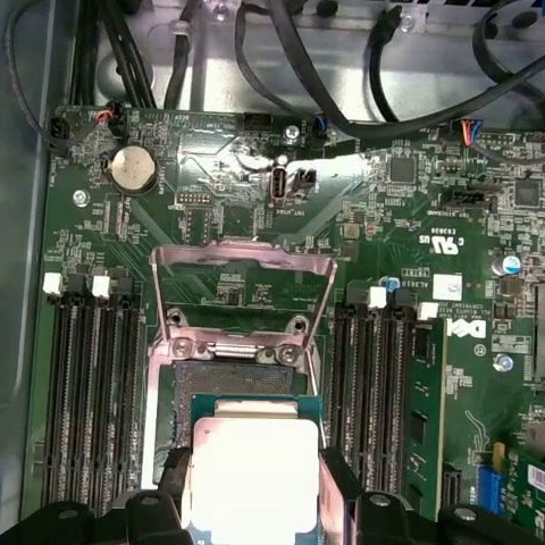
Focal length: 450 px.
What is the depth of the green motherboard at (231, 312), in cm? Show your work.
True size ~ 22.5 cm
Endpoints: (39, 311), (535, 315)
Apparent size = sqrt((535 - 39)**2 + (315 - 311)**2) = 496 px
Depth = focal length * true size / apparent size = 450 * 22.5 / 496 = 20.4 cm
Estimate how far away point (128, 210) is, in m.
0.206
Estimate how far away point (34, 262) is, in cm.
20.1
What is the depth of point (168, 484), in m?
0.126
